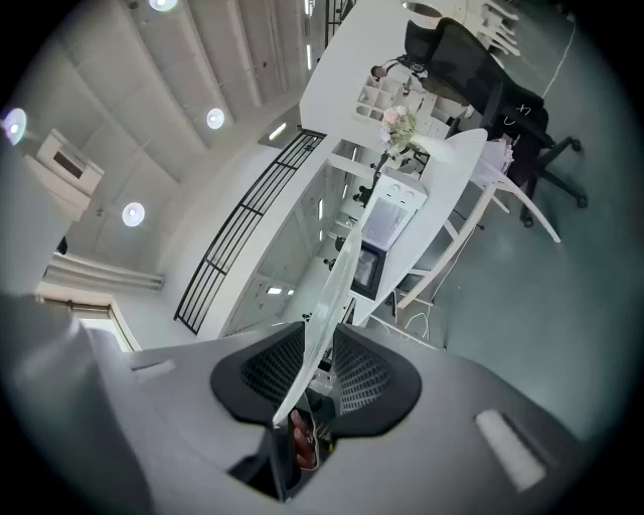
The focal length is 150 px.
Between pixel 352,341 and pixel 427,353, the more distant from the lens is pixel 352,341.
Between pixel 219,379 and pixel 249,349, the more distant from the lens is pixel 249,349.
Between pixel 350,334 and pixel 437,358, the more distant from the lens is pixel 350,334.
